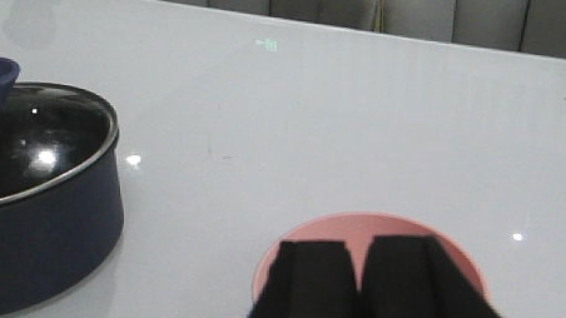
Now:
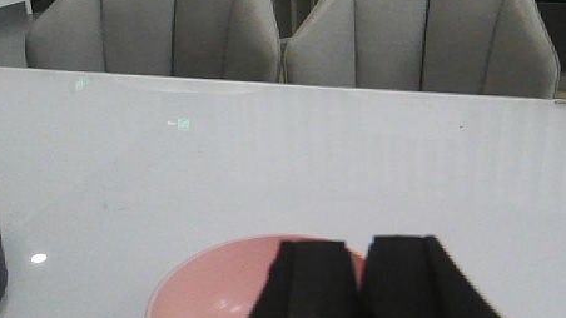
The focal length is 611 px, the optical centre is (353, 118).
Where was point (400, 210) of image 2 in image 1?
[494, 188]
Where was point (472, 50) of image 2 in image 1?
out of view
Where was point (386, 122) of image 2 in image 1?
[484, 85]
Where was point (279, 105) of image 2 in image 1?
[376, 57]
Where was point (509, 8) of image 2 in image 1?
out of view
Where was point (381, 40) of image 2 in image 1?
out of view
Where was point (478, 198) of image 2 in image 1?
out of view
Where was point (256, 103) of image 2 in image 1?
[353, 52]
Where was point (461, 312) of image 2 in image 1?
on the gripper
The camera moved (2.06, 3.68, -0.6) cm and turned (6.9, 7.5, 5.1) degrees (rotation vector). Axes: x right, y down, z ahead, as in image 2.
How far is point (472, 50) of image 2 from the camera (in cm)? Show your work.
Match in image 1: out of view, so can't triangulate
Depth by eye ~ 113.8 cm
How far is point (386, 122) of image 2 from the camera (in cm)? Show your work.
Match in image 1: (484, 85)
Lens distortion: small
Without the rotation = (484, 85) rotated by (-6.9, -7.5, -5.1) degrees = (402, 151)
Parallax in y = 151 - 122 = 29 px
Pixels from centre = 151 - 118 = 33 px
Depth = (focal length * move down - pixels from centre * move ahead) / parallax = (611 * 3.68 - 33 * (-0.6)) / 29 = (2248.48 - (-19.8)) / 29 = 2268.28 / 29 = 78.2 cm
